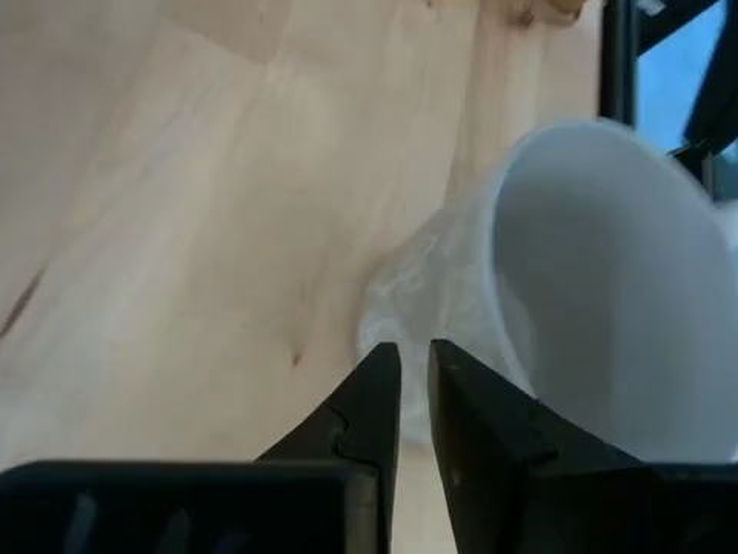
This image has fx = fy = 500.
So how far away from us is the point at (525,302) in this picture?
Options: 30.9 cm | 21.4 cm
21.4 cm
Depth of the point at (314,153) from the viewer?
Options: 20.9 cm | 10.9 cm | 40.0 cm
20.9 cm
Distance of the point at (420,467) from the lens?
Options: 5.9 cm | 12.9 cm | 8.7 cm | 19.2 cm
19.2 cm
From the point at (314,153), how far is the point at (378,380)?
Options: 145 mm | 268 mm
145 mm
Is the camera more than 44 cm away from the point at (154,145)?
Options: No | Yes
No
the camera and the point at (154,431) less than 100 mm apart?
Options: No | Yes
No
